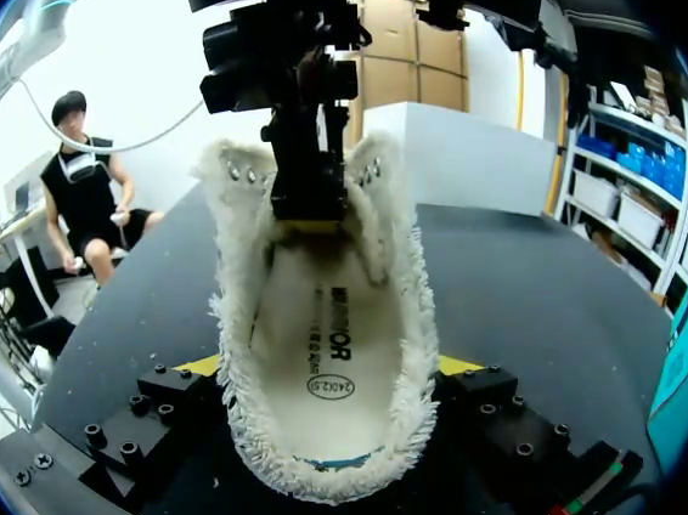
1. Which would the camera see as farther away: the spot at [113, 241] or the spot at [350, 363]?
the spot at [113, 241]
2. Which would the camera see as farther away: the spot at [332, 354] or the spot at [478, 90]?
the spot at [478, 90]
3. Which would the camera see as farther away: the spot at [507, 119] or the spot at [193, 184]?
the spot at [193, 184]
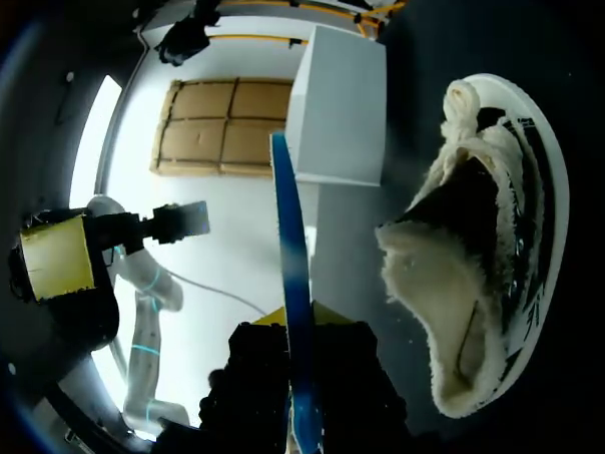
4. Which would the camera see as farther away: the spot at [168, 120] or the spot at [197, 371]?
the spot at [197, 371]
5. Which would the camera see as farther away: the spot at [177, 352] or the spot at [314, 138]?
the spot at [177, 352]
